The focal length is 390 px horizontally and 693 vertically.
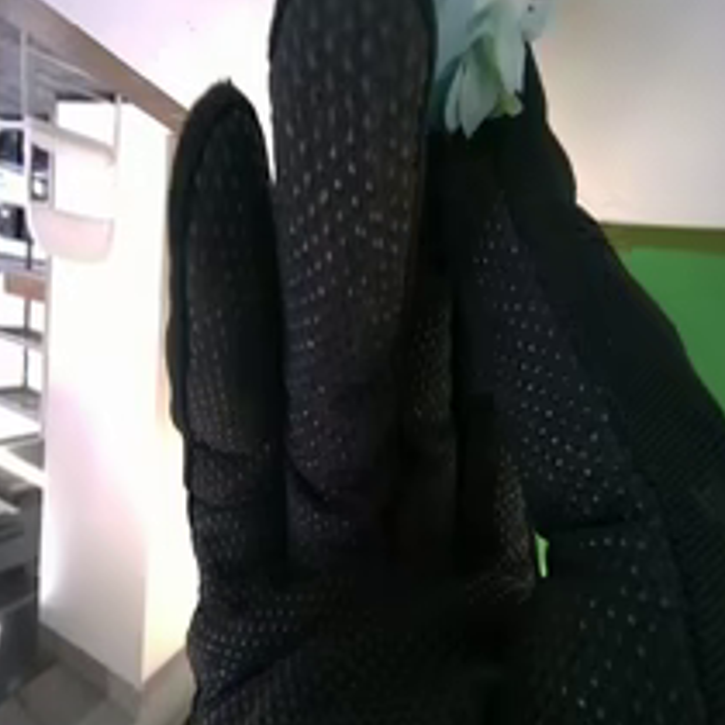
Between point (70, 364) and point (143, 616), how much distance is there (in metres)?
1.191

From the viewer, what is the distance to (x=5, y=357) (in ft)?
12.177

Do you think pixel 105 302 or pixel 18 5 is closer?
pixel 18 5

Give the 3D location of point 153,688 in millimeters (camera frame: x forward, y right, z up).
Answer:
(2898, -1563, -1372)

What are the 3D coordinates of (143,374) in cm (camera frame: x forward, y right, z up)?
(270.7, -153.7, -4.7)

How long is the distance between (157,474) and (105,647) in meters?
0.844

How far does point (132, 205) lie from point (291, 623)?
313.3 cm

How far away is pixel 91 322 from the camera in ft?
9.229

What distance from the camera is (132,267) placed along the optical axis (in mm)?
2708

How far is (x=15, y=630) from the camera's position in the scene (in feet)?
10.040

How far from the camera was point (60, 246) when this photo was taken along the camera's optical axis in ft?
7.669

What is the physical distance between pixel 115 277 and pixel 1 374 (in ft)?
6.701

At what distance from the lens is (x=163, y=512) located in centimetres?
284.8

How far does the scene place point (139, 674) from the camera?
2772 millimetres

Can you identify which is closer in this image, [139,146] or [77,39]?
[77,39]

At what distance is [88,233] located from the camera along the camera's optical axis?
2.372 metres

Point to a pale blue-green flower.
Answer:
(485, 43)
